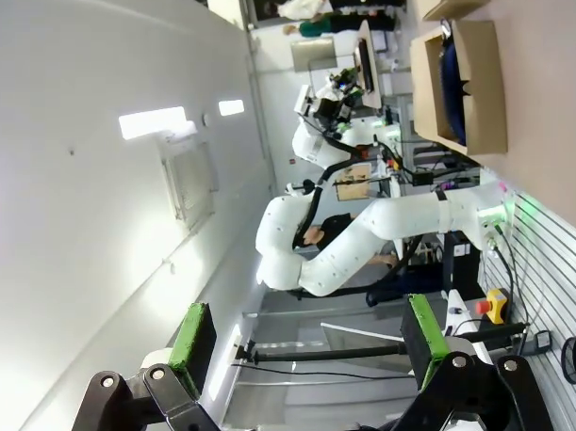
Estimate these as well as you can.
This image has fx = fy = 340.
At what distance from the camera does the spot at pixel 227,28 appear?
It's 4.541 metres away.
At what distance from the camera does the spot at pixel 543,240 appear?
It's 0.617 metres away.
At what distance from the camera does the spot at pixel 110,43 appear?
It's 2.014 metres away.
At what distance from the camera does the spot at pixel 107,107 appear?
It's 2.006 metres away.
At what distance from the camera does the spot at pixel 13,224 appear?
It's 1.236 metres away.
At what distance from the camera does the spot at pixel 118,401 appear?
It's 0.084 metres away.
